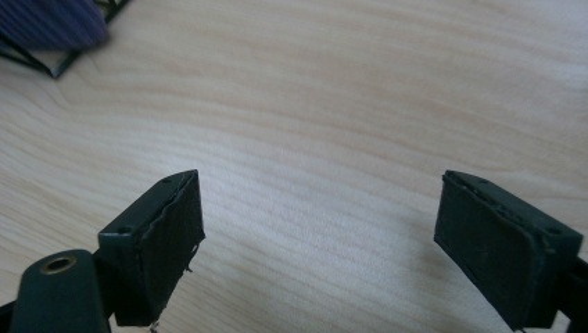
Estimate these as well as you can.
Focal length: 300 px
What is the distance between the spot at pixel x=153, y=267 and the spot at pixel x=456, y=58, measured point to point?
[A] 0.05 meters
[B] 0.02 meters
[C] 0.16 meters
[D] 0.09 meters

C

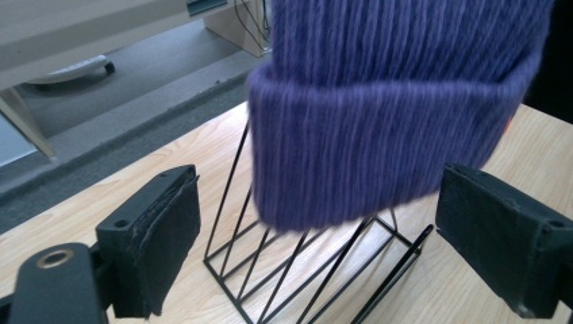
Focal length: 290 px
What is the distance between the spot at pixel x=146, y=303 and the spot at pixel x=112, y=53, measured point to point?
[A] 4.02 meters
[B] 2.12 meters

B

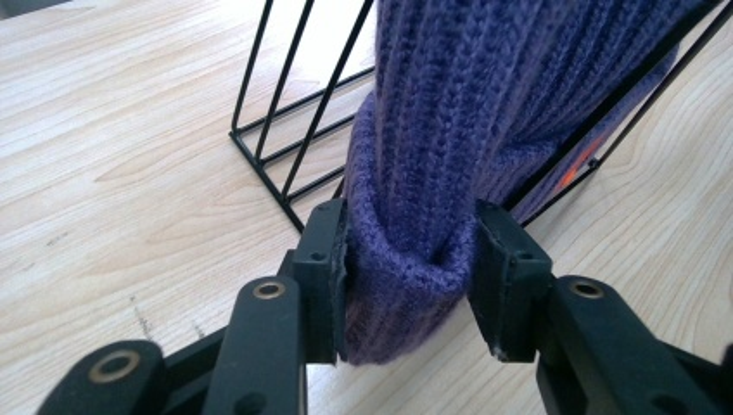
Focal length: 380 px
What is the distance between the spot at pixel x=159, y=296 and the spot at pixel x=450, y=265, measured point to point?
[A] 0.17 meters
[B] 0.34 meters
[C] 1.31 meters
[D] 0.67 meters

A

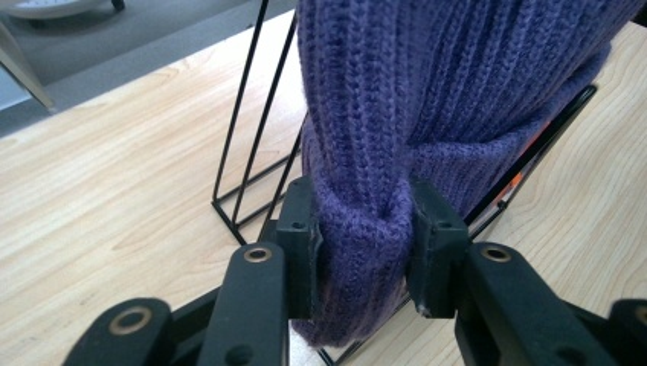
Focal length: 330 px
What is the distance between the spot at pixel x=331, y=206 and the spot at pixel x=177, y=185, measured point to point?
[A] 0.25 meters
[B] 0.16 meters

A

